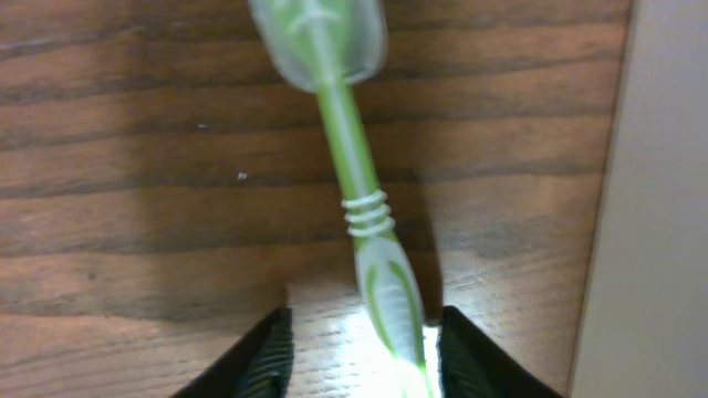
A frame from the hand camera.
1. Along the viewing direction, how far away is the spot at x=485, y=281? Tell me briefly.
Somewhere near 97 millimeters.
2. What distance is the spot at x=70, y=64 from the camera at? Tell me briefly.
Its depth is about 77 millimeters.
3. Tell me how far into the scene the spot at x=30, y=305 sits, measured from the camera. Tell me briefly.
Around 90 millimeters.
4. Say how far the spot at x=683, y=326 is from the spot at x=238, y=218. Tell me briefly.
Close to 130 millimeters.
